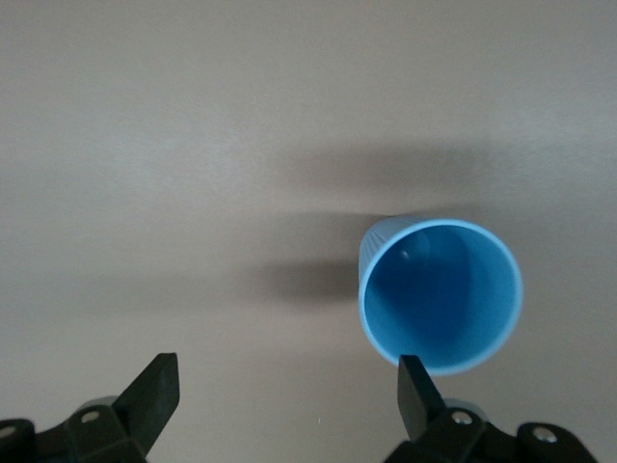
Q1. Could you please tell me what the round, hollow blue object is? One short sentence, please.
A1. It is a blue cup.

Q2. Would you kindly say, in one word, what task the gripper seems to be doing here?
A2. Grasping

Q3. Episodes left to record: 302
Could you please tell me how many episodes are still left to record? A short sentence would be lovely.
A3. There are 302 episodes left to record.

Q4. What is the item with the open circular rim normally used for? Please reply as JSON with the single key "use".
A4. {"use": "holding drinks"}

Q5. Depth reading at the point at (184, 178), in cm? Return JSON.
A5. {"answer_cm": 27.8}

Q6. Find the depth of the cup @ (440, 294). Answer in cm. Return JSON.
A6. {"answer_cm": 26.1}

